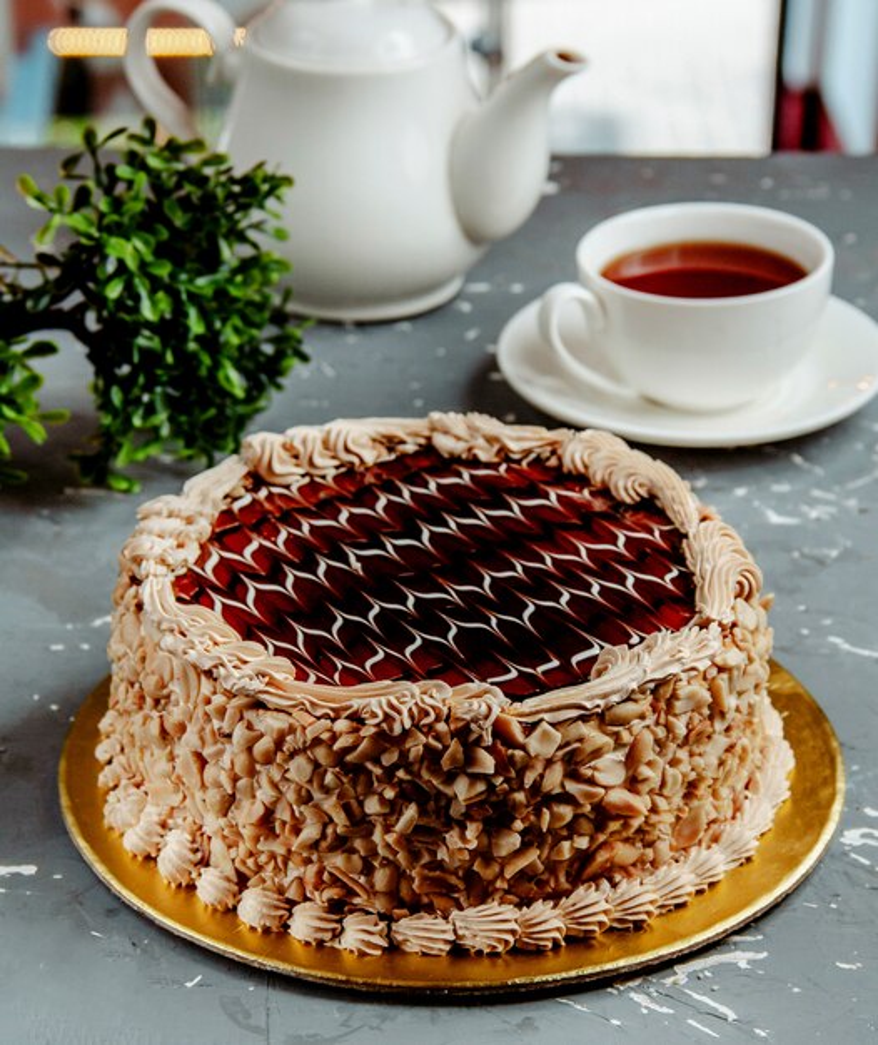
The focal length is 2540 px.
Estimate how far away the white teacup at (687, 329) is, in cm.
97.8
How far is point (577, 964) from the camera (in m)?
0.77
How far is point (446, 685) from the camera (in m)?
0.77
